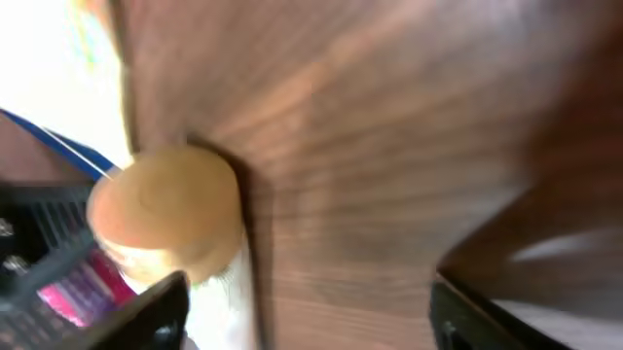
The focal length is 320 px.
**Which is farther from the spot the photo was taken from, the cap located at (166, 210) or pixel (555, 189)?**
cap located at (166, 210)

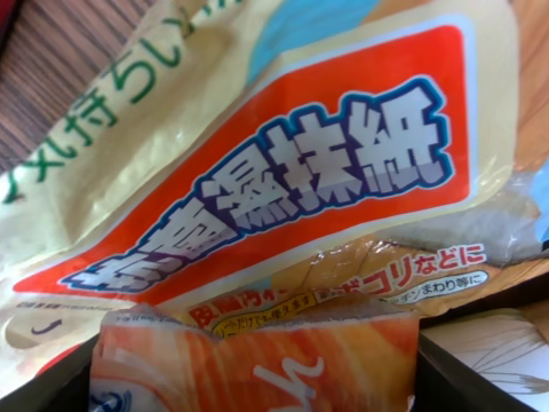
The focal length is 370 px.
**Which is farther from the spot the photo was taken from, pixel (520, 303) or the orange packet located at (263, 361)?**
pixel (520, 303)

